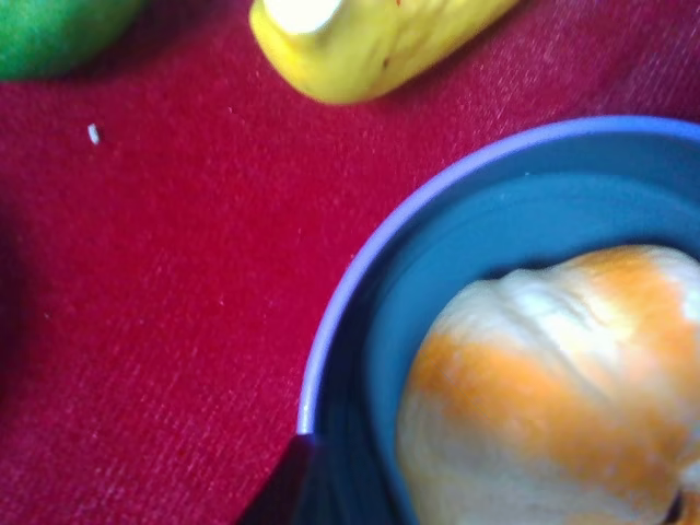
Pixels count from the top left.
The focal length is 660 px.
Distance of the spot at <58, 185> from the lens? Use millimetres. It's roughly 179 mm from the lens.
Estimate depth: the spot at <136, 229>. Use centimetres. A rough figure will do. Maybe 18 cm.
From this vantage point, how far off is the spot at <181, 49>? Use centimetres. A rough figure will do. 18 cm.
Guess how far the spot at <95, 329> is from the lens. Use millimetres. 177 mm.
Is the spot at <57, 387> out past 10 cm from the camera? yep
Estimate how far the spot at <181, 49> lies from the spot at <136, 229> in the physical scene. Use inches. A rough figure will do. About 2 in apart.
